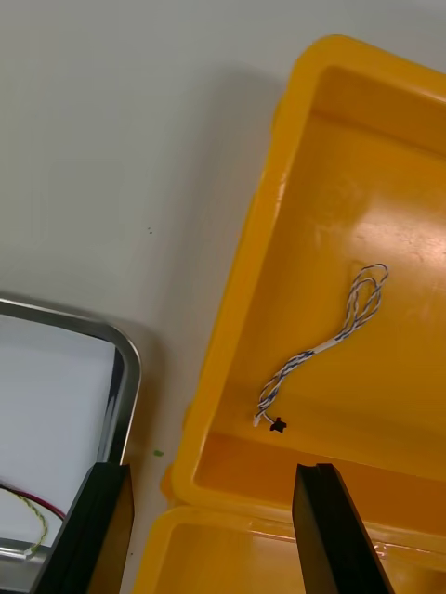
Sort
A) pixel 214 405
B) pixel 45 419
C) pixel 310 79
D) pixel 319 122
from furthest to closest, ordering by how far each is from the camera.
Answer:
pixel 45 419 > pixel 319 122 > pixel 214 405 > pixel 310 79

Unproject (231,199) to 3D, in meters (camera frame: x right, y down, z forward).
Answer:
(0.012, -0.073, 0.274)

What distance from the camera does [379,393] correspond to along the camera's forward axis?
0.318 metres

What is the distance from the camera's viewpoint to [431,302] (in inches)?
11.85

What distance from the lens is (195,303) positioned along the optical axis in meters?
0.291

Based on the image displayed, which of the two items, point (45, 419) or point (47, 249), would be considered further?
point (45, 419)

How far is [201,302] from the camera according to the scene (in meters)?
0.291

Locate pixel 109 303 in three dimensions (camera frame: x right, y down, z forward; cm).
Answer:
(-8.3, 0.6, 28.7)

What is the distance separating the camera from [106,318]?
0.289m

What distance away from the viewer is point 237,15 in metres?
0.246

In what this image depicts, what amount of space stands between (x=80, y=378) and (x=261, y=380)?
0.148 meters

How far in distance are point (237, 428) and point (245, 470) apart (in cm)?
3.8

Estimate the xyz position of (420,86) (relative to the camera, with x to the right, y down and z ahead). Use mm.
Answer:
(115, -118, 203)

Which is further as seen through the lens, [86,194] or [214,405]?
[86,194]

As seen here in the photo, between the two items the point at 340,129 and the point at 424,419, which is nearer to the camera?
the point at 340,129

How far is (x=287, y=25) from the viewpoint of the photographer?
249 mm

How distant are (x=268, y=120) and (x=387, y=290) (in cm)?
16.2

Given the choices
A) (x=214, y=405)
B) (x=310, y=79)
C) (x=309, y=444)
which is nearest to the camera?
(x=310, y=79)

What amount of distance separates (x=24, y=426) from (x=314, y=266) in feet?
0.886

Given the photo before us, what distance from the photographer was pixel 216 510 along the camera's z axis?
25.7 centimetres

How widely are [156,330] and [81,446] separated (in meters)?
0.120

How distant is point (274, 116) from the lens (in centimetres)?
25.8

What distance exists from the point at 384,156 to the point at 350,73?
9.1 cm
